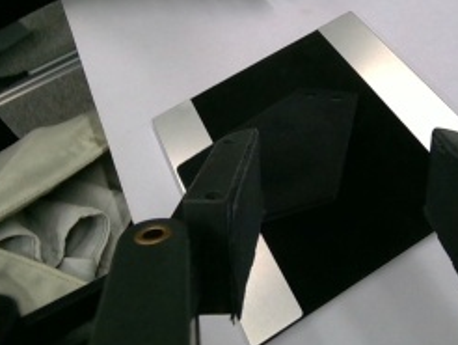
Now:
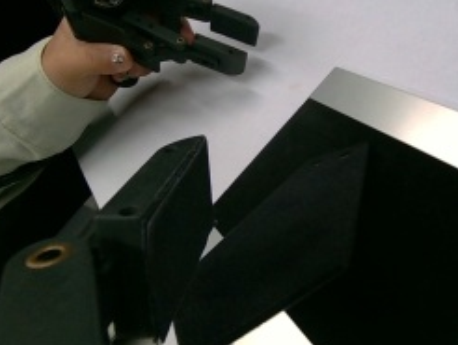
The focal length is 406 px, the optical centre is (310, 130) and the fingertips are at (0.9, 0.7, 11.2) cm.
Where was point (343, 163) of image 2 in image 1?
[335, 105]
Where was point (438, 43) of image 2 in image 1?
[446, 29]
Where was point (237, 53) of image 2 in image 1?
out of view
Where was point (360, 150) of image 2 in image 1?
[351, 98]
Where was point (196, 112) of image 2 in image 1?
out of view
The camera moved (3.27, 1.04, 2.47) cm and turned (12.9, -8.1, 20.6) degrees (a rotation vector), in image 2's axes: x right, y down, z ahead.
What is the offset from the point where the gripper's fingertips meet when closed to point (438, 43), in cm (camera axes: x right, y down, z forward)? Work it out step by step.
Same point in image 1: (446, 29)
Lens distortion: small
Without the rotation = (446, 29) rotated by (-12.9, 8.1, -20.6) degrees = (475, 66)
Disparity in x = 475 - 438 = 37 px
Pixels from centre = 475 - 310 = 165 px
Depth = (focal length · move right - pixels from centre · move ahead) / disparity = (406 · 3.27 - 165 · 2.47) / 37 = (1327.62 - 407.55) / 37 = 920.07 / 37 = 24.9 cm
Right of the camera = (x - centre x) · depth / focal length = (438 - 310) · 24.9 / 406 = 7.9 cm
Down from the camera = (y - centre y) · depth / focal length = (43 - 130) · 24.9 / 406 = -5.3 cm
From the fingertips = (right, down, depth) - fingertips = (7.9, -5.3, 24.9) - (0.9, 0.7, 11.2) = (7.0, -6.0, 13.7) cm
Between the fingers? no
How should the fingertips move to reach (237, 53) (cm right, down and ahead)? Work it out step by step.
Same point in image 1: out of view, so can't triangulate
Depth by eye ≈ 30.2 cm
Right of the camera = (x - centre x) · depth / focal length = (237 - 310) · 30.2 / 406 = -5.4 cm
Down from the camera = (y - centre y) · depth / focal length = (53 - 130) · 30.2 / 406 = -5.7 cm
From the fingertips = (right, down, depth) - fingertips = (-5.4, -5.7, 30.2) - (0.9, 0.7, 11.2) = (-6.3, -6.4, 19.0) cm
Between the fingers? no
